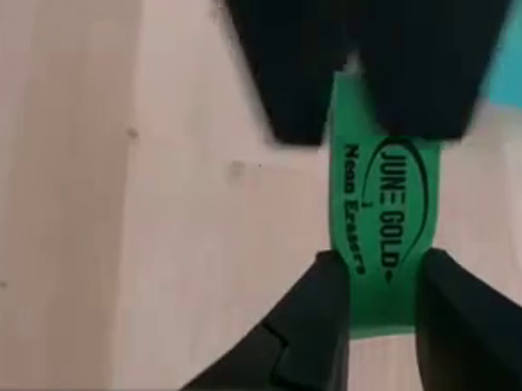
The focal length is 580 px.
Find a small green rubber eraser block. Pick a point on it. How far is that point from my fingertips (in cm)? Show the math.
Where the fingertips would meet: pixel (379, 272), depth ≈ 10.9 cm
Small green rubber eraser block: pixel (385, 207), depth ≈ 9.9 cm
Forward = object depth - fingertip depth = 9.9 - 10.9 = -1.0 cm
Right of the fingertips ≈ 0.0 cm
Down from the fingertips ≈ -1.3 cm
Distance = √(forward² + right² + down²) = √((-1.0)² + 0.0² + (-1.3)²) = 1.6 cm
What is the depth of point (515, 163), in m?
0.39
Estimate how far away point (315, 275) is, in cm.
9.2
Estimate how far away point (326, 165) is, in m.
0.32
